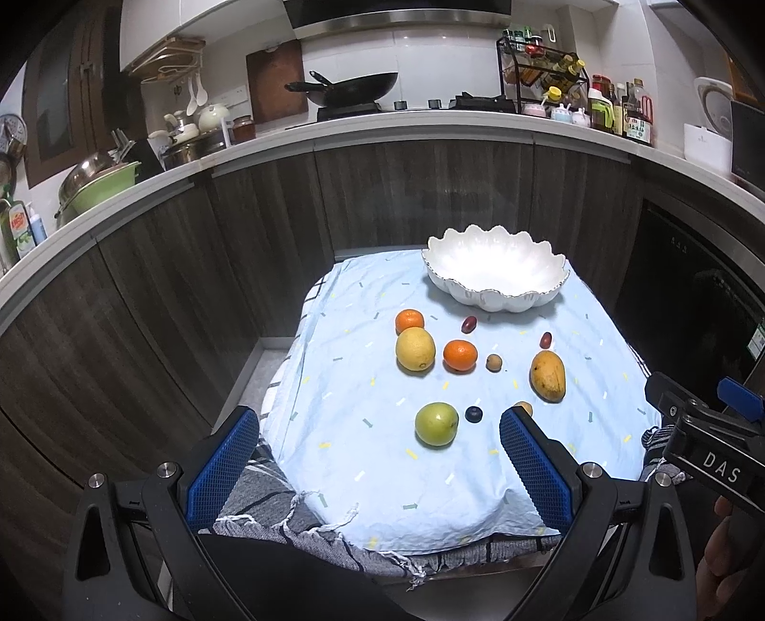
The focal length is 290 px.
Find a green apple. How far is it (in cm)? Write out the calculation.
Pixel: (436, 423)
Edge pixels: (414, 425), (458, 425)
Apparent span = 458 − 414 = 44 px
True span ≈ 4.6 cm
Depth = focal length × true span ÷ apparent span = 290 × 4.6 ÷ 44 = 30.3 cm
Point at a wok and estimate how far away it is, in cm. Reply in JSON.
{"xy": [354, 88], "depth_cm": 70.1}
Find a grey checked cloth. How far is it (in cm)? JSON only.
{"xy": [268, 520], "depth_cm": 17.9}
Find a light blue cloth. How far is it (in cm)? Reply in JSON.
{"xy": [363, 458], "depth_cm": 30.2}
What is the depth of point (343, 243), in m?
0.84
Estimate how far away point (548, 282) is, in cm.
50.0
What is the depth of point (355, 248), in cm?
85.3
